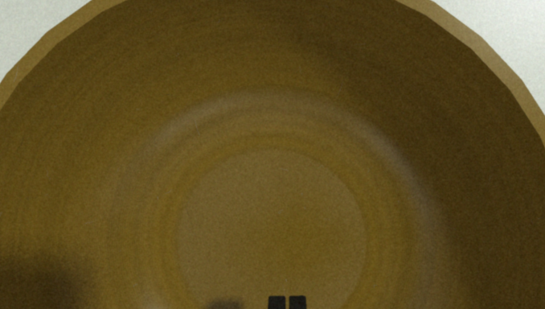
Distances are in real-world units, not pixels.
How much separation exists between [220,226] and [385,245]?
46 millimetres

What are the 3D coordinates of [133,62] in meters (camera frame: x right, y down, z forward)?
(-0.032, -0.021, 0.124)

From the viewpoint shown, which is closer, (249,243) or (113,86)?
(113,86)

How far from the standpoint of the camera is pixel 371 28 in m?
0.115

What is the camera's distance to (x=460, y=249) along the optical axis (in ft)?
0.435

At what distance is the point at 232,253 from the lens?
0.149 metres

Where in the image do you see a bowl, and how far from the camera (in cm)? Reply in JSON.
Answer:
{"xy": [265, 182], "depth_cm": 14.7}

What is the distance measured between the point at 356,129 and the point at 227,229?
1.77 inches

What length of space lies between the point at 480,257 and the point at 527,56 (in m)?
0.058

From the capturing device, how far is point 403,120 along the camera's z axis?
0.132 meters

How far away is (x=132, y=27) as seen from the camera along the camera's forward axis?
11.5 centimetres

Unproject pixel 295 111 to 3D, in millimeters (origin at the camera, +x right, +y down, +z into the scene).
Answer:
(6, -12, 143)

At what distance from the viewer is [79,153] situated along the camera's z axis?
13.1 cm

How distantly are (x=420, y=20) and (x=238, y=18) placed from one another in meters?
0.040

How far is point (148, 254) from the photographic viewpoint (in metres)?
0.149

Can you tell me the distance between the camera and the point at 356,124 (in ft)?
0.460

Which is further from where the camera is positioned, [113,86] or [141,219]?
[141,219]
